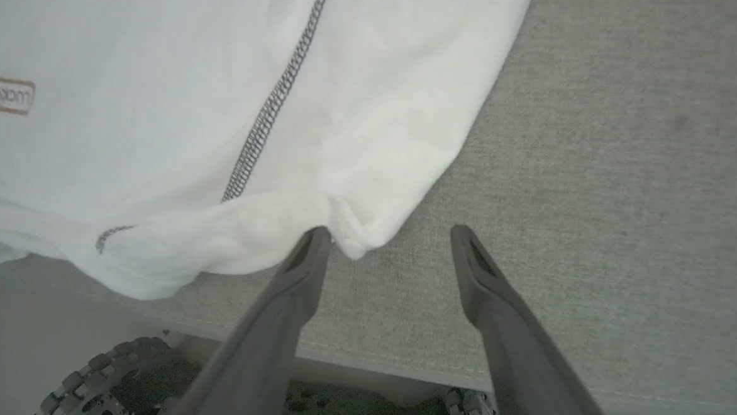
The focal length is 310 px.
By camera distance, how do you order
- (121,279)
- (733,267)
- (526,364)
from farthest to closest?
1. (121,279)
2. (733,267)
3. (526,364)

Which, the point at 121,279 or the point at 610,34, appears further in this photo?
the point at 121,279

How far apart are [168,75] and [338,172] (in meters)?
0.102

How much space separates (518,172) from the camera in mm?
122

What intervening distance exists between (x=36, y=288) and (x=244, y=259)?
16.8 centimetres

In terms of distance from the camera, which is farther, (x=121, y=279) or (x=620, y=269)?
(x=121, y=279)

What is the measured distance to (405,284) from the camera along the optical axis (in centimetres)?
13.6

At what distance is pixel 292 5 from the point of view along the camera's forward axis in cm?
13.4

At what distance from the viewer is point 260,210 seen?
0.127 metres

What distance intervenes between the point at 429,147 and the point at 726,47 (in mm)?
116

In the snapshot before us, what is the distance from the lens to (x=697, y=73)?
0.106m

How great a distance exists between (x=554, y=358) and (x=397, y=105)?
0.098 m

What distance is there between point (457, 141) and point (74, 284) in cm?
22.9

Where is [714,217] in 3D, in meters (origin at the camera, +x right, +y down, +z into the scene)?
(0.127, 0.004, 0.105)

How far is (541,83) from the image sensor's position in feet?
0.388

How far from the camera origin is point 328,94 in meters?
0.131

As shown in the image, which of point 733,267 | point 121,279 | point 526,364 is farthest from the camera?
point 121,279

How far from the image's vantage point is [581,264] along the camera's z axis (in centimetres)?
11.8

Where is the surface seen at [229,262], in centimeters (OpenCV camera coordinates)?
(-6.0, 2.4, 13.7)

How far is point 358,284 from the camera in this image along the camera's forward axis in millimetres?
142

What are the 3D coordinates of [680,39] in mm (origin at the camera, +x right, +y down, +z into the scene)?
(117, -63, 107)

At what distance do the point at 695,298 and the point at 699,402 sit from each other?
0.135 ft

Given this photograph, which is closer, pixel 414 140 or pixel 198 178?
pixel 414 140
